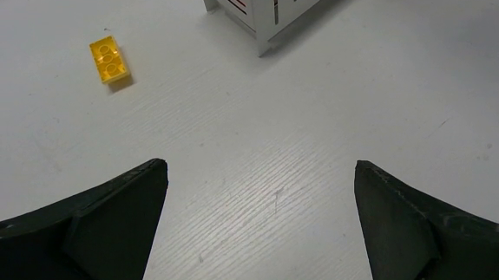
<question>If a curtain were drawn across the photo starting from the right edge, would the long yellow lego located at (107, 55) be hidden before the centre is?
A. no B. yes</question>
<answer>A</answer>
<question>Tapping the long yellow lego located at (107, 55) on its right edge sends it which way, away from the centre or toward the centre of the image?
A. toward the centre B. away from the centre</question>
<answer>B</answer>
